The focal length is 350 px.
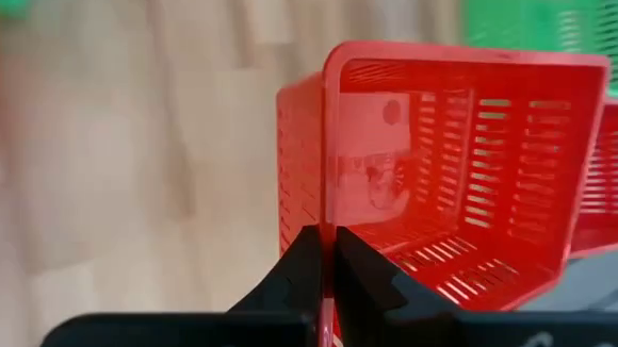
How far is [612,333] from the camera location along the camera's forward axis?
0.121 feet

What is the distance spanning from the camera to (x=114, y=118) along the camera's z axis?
0.296m

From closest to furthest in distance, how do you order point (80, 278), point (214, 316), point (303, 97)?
point (214, 316) → point (303, 97) → point (80, 278)

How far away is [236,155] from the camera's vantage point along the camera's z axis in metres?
0.342

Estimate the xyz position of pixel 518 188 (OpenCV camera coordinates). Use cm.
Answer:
(11.8, 0.9, 19.8)

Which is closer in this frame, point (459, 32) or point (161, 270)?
point (161, 270)

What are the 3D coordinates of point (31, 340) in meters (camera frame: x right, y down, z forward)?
(-0.218, 0.131, 0.261)

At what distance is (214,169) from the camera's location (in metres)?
0.332

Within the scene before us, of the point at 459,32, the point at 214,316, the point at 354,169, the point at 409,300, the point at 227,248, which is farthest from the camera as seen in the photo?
the point at 459,32

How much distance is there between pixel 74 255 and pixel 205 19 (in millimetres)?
243

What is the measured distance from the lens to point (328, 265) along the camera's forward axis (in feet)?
0.319

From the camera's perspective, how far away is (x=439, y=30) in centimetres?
47.6

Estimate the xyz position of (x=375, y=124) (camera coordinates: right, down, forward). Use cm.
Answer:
(3.8, -2.9, 20.4)

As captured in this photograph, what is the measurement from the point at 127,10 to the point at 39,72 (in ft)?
0.297

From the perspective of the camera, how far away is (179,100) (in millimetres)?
320

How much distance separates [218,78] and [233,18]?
6.4cm

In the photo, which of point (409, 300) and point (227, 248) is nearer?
point (409, 300)

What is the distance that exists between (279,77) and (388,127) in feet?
0.628

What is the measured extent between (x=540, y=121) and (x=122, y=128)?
30.7cm

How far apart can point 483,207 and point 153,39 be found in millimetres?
302

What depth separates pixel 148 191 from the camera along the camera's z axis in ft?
1.000

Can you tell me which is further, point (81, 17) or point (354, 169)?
point (81, 17)

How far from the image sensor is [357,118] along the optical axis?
0.197 metres
